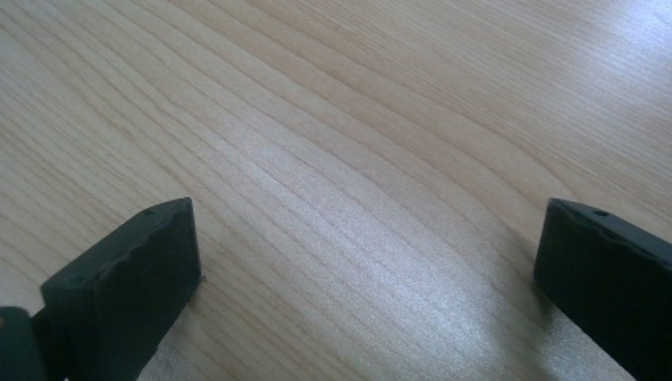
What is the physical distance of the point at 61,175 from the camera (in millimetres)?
111

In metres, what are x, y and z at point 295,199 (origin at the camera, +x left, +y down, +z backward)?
(0.012, 0.003, -0.107)

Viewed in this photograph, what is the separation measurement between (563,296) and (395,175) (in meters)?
0.055

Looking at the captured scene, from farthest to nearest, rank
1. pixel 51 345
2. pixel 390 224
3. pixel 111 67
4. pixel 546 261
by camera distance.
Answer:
pixel 111 67, pixel 390 224, pixel 546 261, pixel 51 345

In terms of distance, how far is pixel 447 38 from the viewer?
0.453 ft

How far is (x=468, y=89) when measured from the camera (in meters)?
0.126

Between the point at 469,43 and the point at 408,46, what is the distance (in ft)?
0.082

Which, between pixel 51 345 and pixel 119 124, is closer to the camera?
pixel 51 345

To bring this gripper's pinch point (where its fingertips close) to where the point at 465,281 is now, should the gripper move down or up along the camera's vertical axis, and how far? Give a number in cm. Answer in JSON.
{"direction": "down", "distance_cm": 1.9}

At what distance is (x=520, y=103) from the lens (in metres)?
0.123

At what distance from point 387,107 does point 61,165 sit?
11.2 centimetres

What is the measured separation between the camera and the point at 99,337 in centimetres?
5.3

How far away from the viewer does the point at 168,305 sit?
2.83 inches

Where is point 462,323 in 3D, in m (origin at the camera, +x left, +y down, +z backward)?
(-0.034, 0.035, -0.092)

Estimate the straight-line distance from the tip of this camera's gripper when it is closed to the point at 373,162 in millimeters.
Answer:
16

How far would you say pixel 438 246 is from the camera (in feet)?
0.330

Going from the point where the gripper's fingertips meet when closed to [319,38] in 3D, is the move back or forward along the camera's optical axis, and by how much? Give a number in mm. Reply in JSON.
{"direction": "forward", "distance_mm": 26}

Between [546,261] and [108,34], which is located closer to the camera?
[546,261]

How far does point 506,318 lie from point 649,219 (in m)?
0.057

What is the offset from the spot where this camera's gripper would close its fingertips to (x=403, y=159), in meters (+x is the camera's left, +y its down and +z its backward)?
(-0.013, -0.017, -0.001)

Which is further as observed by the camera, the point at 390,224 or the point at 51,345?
the point at 390,224

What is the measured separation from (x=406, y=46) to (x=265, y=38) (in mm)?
57

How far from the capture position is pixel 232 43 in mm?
137

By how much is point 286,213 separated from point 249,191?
0.014 m

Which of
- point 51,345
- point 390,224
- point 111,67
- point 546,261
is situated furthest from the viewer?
point 111,67

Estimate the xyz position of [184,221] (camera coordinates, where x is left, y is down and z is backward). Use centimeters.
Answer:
(3.4, 0.7, -7.7)

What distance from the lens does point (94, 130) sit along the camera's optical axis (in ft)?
0.390
